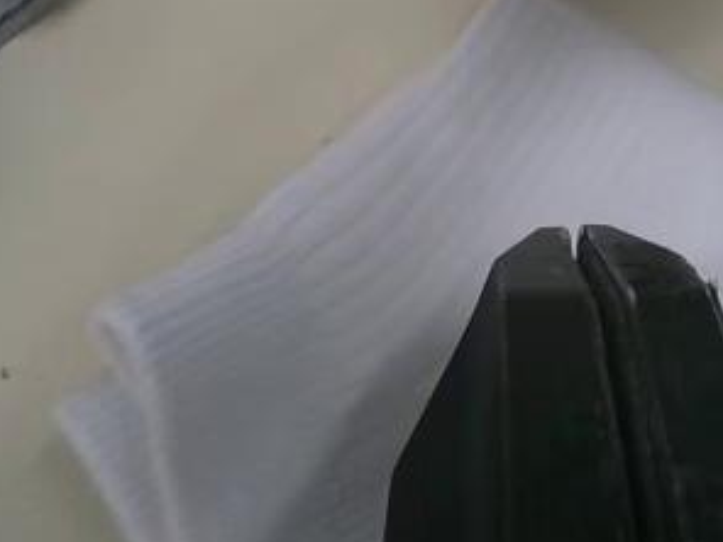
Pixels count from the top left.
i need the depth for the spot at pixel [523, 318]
0.073 meters
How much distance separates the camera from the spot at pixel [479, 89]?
0.146 meters
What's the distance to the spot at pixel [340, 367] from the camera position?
0.112 meters
